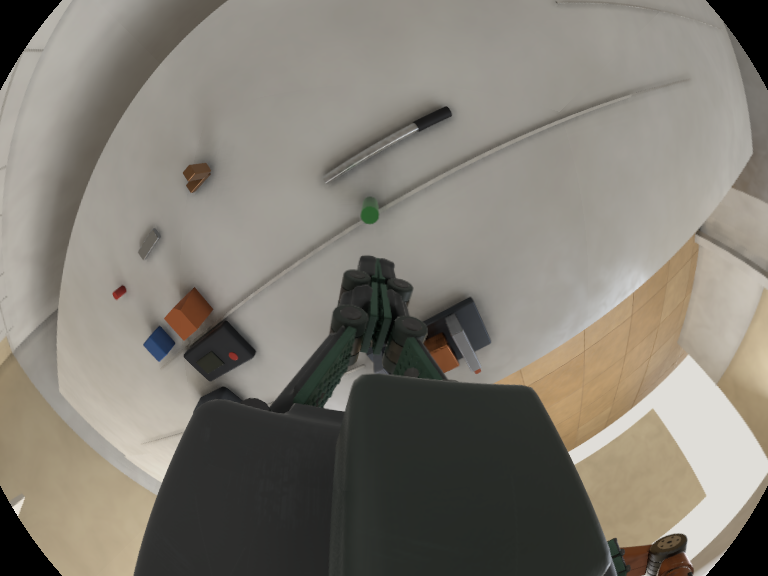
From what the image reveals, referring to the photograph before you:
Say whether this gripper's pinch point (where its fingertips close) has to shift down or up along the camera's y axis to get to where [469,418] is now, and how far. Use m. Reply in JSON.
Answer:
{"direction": "down", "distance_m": 0.019}

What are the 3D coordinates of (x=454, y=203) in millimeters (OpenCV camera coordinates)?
(79, -95, 274)

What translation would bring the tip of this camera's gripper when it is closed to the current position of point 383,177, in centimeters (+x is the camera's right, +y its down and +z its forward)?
(0.6, -11.4, 8.6)

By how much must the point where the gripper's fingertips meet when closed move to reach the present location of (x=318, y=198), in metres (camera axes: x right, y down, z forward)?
(-0.064, -0.094, 0.093)

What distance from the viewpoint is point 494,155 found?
9.76 inches

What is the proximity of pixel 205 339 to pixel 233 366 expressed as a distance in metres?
0.06

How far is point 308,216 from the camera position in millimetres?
274

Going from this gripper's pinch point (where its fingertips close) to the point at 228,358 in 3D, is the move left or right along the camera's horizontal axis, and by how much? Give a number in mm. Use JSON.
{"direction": "left", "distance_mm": 235}

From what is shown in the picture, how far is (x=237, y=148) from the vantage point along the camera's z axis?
9.01 inches

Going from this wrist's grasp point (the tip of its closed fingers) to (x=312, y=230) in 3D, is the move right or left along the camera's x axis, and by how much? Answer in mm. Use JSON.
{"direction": "left", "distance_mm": 74}

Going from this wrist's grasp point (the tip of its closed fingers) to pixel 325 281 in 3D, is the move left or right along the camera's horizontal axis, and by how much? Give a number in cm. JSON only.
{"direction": "left", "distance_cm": 6.5}

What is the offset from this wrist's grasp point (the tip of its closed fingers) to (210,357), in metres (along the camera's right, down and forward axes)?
(-0.270, 0.114, 0.169)

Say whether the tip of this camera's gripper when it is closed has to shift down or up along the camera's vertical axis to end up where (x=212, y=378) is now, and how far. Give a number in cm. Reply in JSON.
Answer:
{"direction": "down", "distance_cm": 16.1}

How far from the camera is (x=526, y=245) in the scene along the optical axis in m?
0.30

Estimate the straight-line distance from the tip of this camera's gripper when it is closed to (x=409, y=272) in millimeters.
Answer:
146

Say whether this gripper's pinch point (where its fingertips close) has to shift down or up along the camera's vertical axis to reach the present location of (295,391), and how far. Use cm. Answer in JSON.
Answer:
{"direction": "down", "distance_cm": 3.4}

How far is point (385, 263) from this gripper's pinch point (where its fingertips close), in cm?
1.6

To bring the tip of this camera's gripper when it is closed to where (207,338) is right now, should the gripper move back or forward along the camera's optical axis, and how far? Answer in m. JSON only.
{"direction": "forward", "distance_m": 0.155}

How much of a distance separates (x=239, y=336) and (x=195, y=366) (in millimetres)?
131

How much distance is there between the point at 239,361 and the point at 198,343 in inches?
3.03
